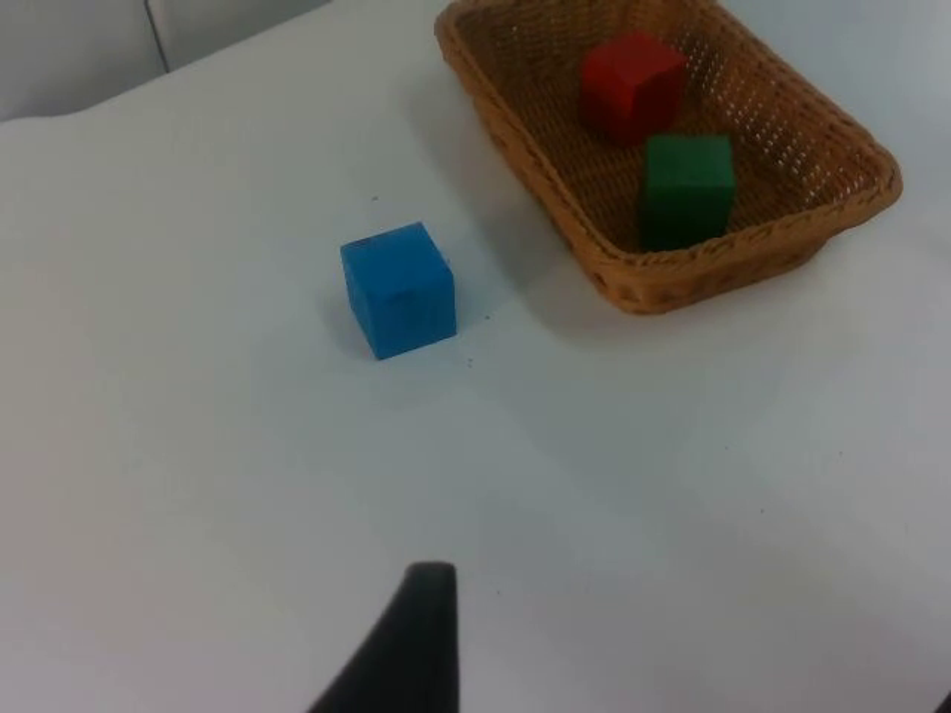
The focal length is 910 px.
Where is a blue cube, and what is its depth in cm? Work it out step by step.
Position in the image: (401, 288)
Opposite edges: (382, 234), (420, 347)
Size in pixels = sqrt((420 - 382)^2 + (347 - 234)^2) = 119 px
True size: about 6.7 cm
Depth = focal length * true size / size in pixels = 910 * 6.7 / 119 = 51.2 cm
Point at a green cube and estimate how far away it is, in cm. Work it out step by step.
Position in the image: (688, 192)
Opposite edges: (642, 193), (734, 193)
Size in pixels = 734 - 642 = 92 px
True size: about 5.1 cm
Depth = focal length * true size / size in pixels = 910 * 5.1 / 92 = 50.4 cm
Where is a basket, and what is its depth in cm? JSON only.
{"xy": [813, 174], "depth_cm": 56.9}
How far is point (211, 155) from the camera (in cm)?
64.8
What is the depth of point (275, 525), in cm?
45.4
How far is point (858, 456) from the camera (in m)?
0.47
